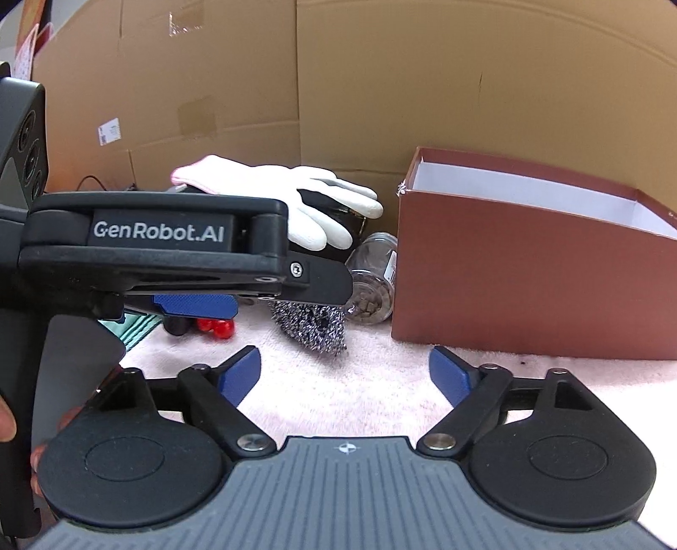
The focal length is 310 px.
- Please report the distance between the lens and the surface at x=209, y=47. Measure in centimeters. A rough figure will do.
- 32 centimeters
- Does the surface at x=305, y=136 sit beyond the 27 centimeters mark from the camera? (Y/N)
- Y
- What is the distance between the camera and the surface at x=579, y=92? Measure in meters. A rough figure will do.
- 0.23 meters
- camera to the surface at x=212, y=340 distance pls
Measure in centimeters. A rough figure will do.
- 22 centimeters
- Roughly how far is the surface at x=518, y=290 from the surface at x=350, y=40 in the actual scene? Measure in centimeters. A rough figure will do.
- 31 centimeters
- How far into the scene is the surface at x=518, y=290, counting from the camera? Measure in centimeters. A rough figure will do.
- 17 centimeters
